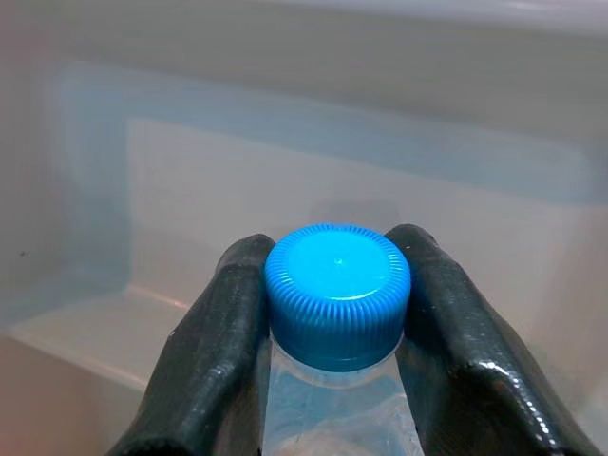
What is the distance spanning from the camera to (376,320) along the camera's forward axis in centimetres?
6.8

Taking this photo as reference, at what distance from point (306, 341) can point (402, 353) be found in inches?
0.91

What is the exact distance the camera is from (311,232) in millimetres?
90

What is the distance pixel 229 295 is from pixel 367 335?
0.03 m

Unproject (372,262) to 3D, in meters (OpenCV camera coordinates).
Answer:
(0.014, 0.008, 0.077)

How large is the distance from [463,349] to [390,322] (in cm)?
1.4

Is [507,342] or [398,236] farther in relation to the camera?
[398,236]

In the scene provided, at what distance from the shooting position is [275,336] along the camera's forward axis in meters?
0.07

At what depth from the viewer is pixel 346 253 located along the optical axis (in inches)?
3.16

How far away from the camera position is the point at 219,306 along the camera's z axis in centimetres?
7.0

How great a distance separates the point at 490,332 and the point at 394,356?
0.092 ft

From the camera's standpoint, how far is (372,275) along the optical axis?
7.3cm

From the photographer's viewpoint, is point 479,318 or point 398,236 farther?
point 398,236

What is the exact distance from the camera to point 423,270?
2.99 inches

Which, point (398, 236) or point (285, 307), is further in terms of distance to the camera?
point (398, 236)

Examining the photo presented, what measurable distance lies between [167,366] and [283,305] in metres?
0.02

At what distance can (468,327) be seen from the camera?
6.0cm

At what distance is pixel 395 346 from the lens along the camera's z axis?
0.254 feet

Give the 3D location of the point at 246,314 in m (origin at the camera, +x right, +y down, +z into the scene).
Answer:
(-0.010, 0.016, 0.065)

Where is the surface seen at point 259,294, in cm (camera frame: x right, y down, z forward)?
(-0.8, 1.3, 7.2)

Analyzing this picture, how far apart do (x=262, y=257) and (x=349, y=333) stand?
2.5 centimetres
